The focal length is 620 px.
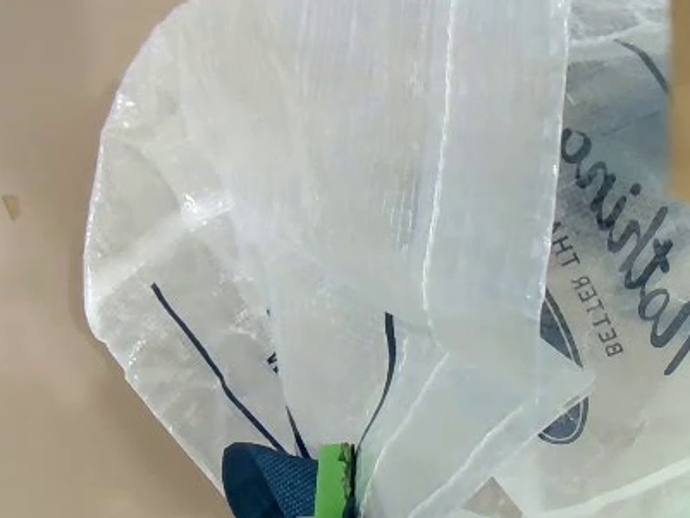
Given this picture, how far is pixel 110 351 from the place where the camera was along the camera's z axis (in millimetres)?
284

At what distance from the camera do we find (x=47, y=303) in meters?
0.286

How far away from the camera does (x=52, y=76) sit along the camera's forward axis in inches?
11.49

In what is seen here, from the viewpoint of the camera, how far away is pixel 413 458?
11.6cm

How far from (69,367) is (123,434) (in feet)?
0.143

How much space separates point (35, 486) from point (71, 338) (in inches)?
3.07

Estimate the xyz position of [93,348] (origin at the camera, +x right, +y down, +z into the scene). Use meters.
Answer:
(-0.127, 0.042, 0.293)

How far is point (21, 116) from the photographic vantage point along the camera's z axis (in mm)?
285

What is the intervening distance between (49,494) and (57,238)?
0.423 ft

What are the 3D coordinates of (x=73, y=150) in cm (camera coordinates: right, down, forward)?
(-13.8, -5.8, 29.5)

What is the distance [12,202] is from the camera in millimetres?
282

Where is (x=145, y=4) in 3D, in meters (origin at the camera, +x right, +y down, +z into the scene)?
(-0.110, -0.141, 0.311)

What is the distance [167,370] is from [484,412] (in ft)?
0.721

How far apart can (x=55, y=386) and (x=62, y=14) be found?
0.194m

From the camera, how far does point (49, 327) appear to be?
285 mm

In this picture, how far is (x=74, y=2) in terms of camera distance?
29.7 centimetres

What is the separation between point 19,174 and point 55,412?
0.120 meters

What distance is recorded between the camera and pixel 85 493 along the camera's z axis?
11.16 inches
